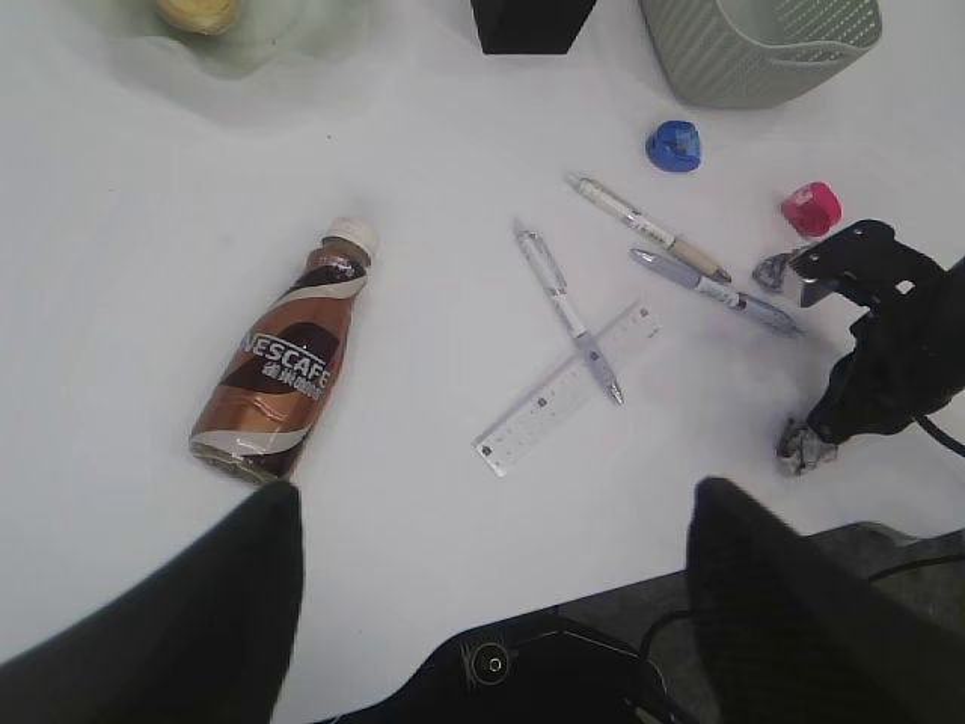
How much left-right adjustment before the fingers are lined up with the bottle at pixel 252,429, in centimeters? 12.4 centimeters left
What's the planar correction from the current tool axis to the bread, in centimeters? 17.9 centimeters left, 8.8 centimeters up
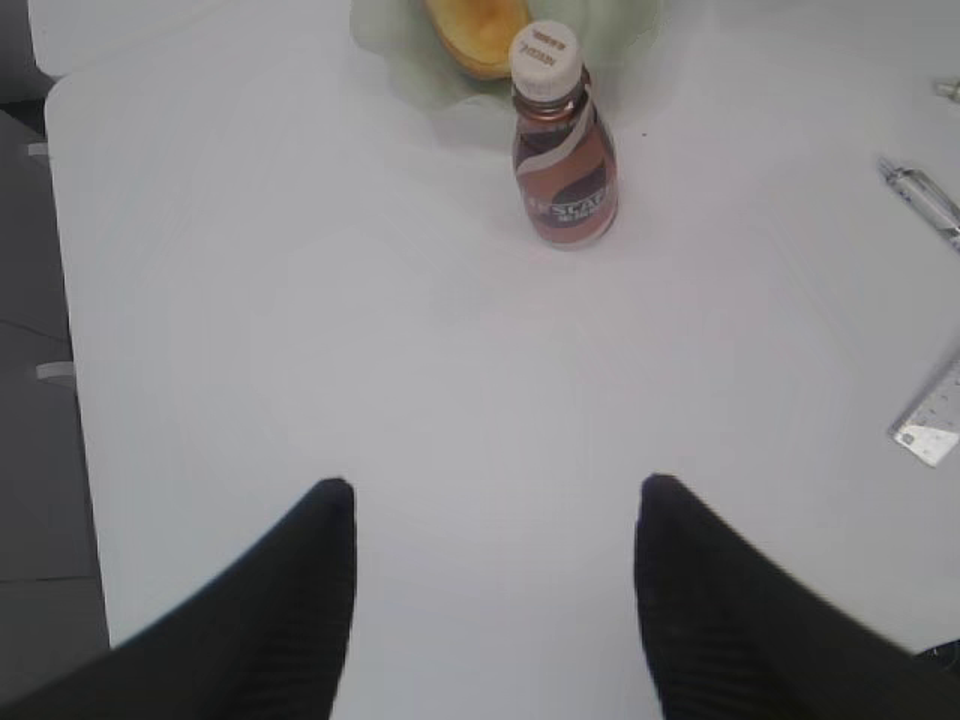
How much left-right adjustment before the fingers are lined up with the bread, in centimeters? 0.9 centimeters left
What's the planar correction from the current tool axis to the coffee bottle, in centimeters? 3.8 centimeters right, 2.2 centimeters up
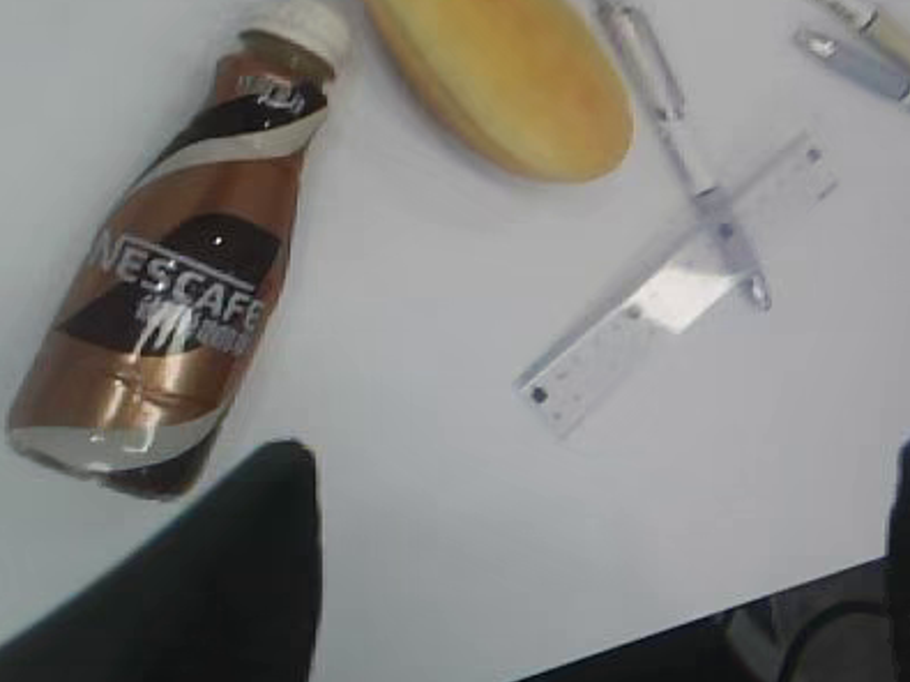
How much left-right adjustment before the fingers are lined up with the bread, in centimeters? 3.7 centimeters left
